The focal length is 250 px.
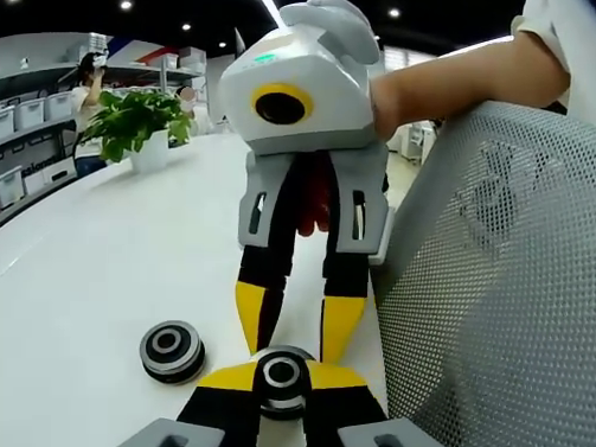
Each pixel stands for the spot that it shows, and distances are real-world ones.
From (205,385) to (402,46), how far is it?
657.9cm

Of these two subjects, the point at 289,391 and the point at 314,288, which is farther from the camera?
the point at 314,288

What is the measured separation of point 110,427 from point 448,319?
0.223m

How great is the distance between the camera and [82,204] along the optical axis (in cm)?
46.3

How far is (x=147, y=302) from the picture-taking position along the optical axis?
181 mm

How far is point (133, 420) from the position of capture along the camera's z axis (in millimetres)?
87

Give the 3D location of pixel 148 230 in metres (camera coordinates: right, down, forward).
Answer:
(-0.208, 0.006, 0.307)

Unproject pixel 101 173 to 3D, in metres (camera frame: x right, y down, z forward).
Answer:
(-0.871, -0.249, 0.854)

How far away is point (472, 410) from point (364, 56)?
19.1 centimetres

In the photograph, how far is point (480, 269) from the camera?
0.126m

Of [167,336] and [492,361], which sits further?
[167,336]

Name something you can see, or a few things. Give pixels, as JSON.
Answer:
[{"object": "rubber rings", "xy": [170, 375]}]

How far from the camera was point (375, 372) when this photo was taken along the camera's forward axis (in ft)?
0.423

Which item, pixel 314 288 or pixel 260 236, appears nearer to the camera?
pixel 260 236

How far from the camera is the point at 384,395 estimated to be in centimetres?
11.4

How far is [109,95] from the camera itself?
556mm

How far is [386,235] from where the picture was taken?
121 mm

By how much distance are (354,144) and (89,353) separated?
0.771 ft
